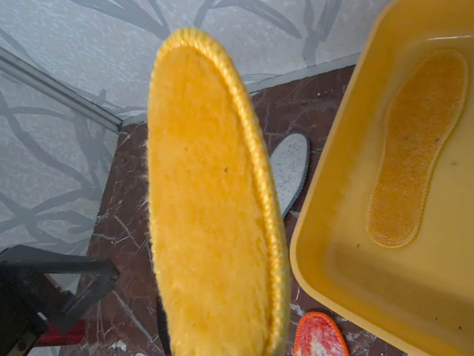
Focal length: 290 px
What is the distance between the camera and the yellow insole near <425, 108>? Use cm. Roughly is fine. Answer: 35 cm
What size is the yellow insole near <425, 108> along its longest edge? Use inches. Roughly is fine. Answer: 9 in
